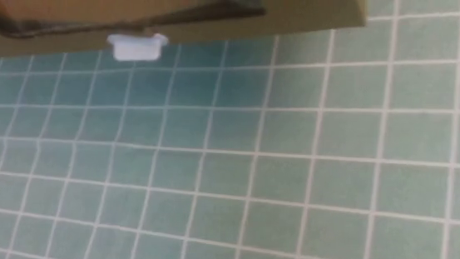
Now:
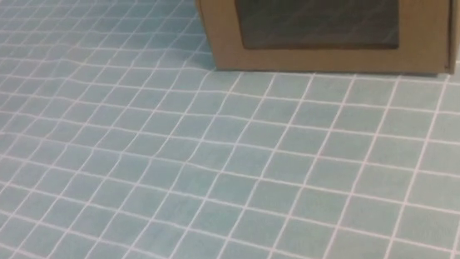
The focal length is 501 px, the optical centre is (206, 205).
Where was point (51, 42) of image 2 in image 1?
out of view
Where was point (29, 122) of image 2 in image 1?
out of view
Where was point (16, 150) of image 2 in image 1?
out of view
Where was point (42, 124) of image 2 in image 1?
out of view
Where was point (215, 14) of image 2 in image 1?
out of view
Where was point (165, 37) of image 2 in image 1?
out of view
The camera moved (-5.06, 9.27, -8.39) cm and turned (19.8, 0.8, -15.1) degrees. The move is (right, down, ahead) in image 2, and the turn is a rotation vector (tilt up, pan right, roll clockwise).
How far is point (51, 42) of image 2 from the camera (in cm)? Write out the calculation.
Same point in image 1: out of view, so can't triangulate
Estimated depth ~ 62.7 cm
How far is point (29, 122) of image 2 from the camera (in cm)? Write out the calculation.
Same point in image 1: out of view, so can't triangulate
Estimated depth ~ 52.4 cm
